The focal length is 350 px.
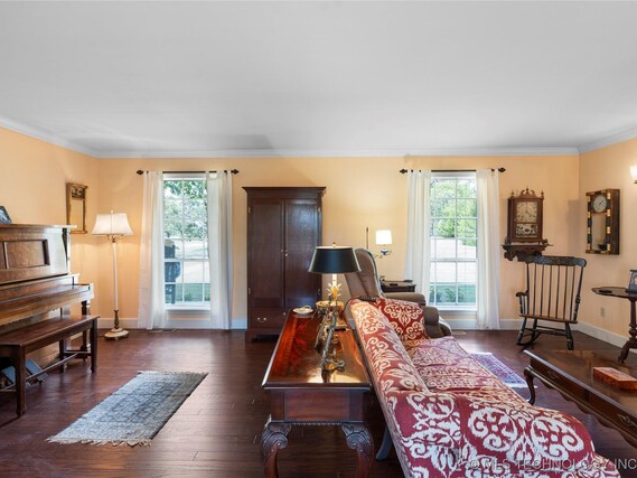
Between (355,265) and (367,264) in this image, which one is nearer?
(355,265)

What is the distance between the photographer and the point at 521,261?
499 centimetres

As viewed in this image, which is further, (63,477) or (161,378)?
(161,378)

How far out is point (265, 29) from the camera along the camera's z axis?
82.0 inches

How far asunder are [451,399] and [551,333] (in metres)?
3.96

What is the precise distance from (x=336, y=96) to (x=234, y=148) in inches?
89.8

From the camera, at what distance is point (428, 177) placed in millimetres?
5013

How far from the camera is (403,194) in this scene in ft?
16.7

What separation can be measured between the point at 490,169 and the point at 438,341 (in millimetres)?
3113

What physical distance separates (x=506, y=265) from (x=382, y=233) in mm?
1918

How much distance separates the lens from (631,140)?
4.14m

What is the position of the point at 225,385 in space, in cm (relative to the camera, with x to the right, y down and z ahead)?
(-85, 135, 323)

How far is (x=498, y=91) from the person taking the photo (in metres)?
2.99

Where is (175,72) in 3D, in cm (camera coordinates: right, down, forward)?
(-107, -125, 263)

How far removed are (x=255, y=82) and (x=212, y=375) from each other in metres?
2.73

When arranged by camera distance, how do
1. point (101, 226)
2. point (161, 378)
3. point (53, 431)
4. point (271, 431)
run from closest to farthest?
point (271, 431), point (53, 431), point (161, 378), point (101, 226)

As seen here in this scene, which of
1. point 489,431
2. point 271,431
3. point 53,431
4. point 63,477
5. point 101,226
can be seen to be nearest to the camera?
point 489,431

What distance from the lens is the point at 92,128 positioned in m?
4.00

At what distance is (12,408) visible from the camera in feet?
9.21

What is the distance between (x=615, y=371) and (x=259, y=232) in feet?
12.1

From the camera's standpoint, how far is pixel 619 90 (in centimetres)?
298

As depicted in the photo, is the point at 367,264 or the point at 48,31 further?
the point at 367,264

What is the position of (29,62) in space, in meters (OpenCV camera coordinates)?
(-2.03, -1.24, 2.46)
